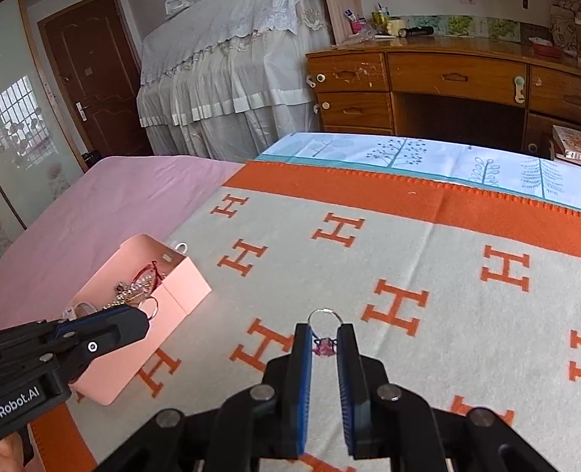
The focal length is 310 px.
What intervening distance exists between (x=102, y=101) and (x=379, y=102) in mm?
2854

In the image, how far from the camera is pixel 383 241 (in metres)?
0.287

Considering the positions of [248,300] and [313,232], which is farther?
[313,232]

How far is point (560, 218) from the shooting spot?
232 millimetres

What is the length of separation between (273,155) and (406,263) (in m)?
0.330

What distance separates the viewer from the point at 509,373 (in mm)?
154

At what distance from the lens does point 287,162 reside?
1.550 feet

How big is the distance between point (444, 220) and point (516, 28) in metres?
1.344

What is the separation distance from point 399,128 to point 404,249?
983 mm

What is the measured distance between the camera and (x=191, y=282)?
282 mm

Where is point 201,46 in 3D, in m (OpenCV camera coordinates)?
(-0.509, -1.028, 1.388)

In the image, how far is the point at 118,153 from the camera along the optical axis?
279.2 centimetres

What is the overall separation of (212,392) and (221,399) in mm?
11

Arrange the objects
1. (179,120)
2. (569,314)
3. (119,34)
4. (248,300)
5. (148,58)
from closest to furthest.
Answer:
1. (569,314)
2. (248,300)
3. (179,120)
4. (148,58)
5. (119,34)

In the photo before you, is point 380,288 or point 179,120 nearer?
point 380,288

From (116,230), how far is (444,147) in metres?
0.839

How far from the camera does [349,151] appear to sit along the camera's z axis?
1.489 feet

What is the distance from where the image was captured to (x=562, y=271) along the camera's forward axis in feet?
0.623

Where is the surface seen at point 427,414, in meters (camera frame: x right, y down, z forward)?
(0.031, 0.042, 0.058)

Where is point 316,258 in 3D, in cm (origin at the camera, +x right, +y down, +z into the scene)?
(2.5, 2.2, 29.6)

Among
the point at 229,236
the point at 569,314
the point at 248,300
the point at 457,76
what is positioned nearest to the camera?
the point at 569,314

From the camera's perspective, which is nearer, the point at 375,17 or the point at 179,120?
the point at 375,17

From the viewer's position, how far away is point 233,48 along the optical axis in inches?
48.78
